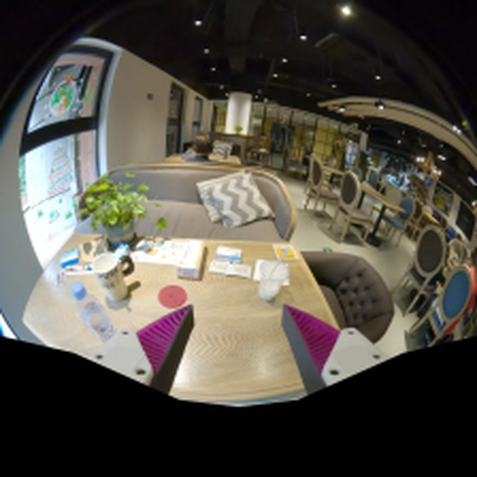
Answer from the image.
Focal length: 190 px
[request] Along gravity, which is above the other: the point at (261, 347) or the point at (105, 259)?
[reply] the point at (105, 259)
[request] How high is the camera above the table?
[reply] around 45.3 cm
